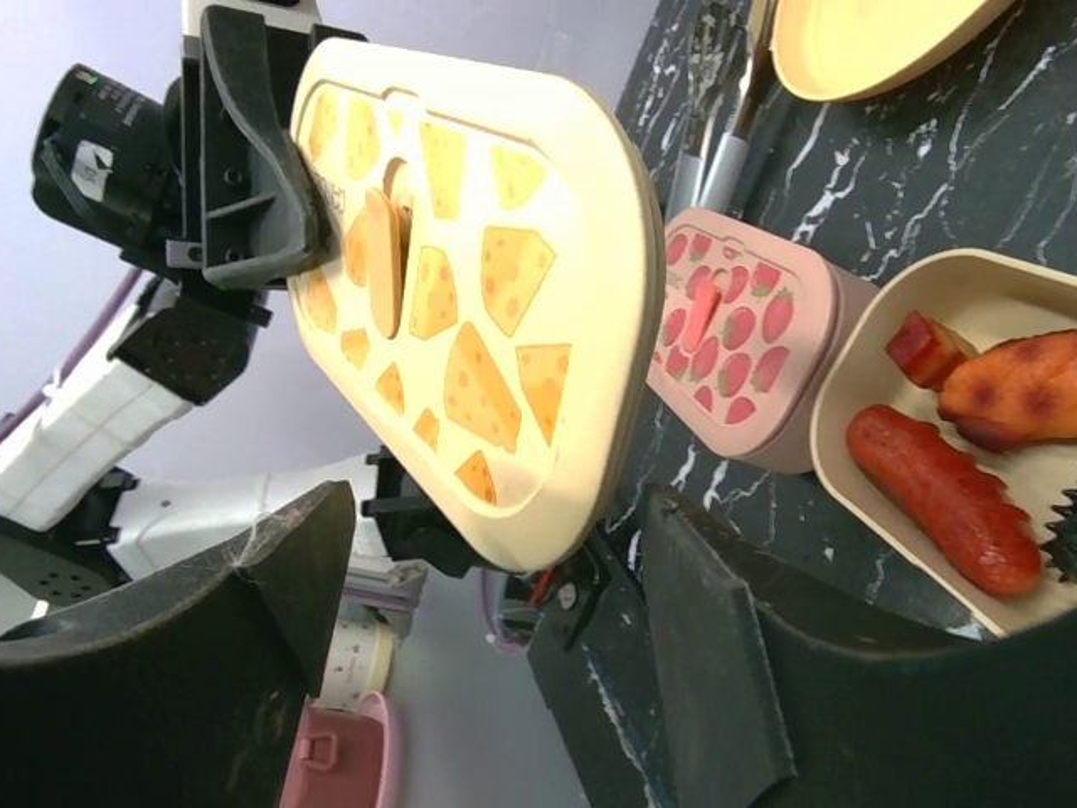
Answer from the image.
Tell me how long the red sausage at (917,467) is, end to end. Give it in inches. 3.5 in.
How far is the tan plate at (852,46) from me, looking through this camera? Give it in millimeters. 406 mm.
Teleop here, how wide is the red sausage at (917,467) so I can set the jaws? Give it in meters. 0.027 m.
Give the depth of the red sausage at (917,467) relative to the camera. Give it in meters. 0.263 m.
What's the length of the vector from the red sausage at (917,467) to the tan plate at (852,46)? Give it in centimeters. 27.0 cm.
